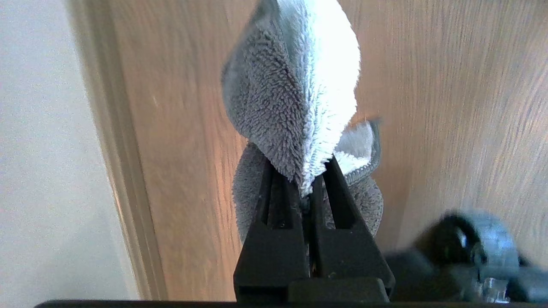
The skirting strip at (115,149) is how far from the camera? Approximately 17.0 inches.
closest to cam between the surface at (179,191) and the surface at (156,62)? The surface at (156,62).
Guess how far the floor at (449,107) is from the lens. Approximately 18.1 inches.
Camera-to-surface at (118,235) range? Approximately 18.6 inches.
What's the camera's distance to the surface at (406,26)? Approximately 16.3 inches.
